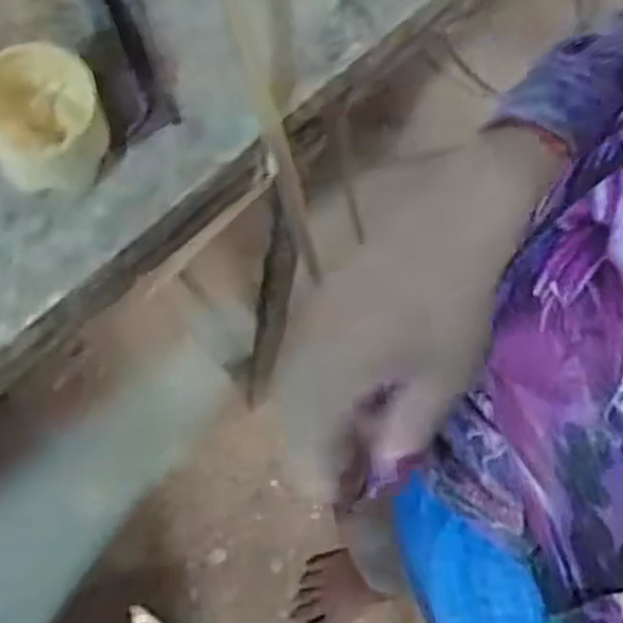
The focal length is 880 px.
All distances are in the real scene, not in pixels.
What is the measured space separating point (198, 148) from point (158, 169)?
0.90 inches

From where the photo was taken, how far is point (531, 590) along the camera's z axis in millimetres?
306

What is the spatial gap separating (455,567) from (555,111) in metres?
0.174

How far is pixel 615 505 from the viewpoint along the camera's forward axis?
0.700 feet

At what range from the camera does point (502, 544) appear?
1.039ft

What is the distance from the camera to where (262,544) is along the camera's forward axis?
1.175 m

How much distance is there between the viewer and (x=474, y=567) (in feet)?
1.075

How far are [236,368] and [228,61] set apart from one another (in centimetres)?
64.9

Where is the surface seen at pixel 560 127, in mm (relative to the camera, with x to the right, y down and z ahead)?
(88, -65, 316)

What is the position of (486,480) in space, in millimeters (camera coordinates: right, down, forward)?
(65, 63, 328)

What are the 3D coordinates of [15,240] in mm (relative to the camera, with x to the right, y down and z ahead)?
(-145, -34, 427)

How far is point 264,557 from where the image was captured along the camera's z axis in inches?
46.16

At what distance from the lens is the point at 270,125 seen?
45.7 centimetres

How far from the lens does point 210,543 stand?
3.819 feet

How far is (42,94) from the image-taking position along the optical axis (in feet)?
1.397
